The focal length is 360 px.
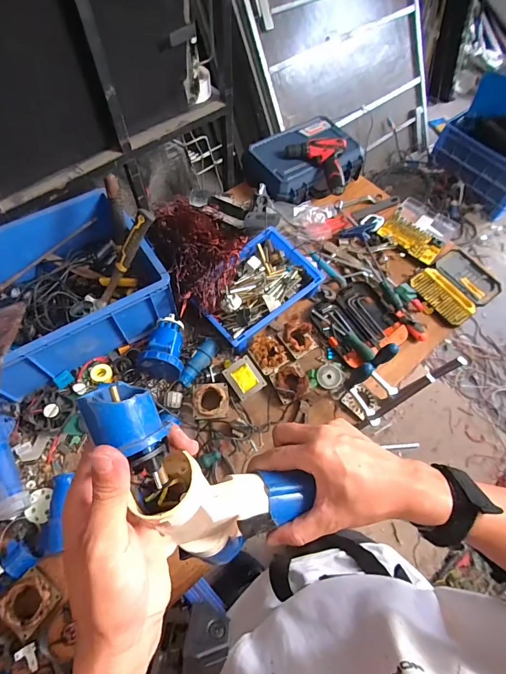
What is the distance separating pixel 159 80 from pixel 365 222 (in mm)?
705

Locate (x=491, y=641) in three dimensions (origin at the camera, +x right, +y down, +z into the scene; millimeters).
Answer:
(220, 281, 328)

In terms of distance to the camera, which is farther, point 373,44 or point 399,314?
point 373,44

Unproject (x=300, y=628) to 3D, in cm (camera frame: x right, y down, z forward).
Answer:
(5.1, 31.3, 38.2)

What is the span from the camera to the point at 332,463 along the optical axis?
0.967 feet

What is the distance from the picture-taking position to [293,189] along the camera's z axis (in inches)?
43.11

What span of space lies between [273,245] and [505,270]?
2037 millimetres

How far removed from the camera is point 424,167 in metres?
2.48

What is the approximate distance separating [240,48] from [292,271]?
4.465 feet

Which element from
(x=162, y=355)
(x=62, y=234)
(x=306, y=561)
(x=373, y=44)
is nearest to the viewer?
(x=306, y=561)

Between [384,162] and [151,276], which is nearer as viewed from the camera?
[151,276]

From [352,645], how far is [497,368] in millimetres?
1937

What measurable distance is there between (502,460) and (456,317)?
100.7cm

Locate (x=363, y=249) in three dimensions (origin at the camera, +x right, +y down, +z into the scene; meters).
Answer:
(0.339, -0.268, 1.093)

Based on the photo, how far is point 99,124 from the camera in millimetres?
911

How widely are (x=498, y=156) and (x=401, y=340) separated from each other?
1968 mm

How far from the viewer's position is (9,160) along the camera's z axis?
82.8 centimetres

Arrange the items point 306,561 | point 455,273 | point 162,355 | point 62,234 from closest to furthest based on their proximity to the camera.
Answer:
point 306,561
point 162,355
point 62,234
point 455,273

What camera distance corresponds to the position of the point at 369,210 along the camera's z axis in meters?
1.19

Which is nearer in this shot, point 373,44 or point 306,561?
point 306,561

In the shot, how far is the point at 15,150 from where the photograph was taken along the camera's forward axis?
82.7 cm

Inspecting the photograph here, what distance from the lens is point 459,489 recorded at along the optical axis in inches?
11.78

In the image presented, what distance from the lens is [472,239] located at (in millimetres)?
2353
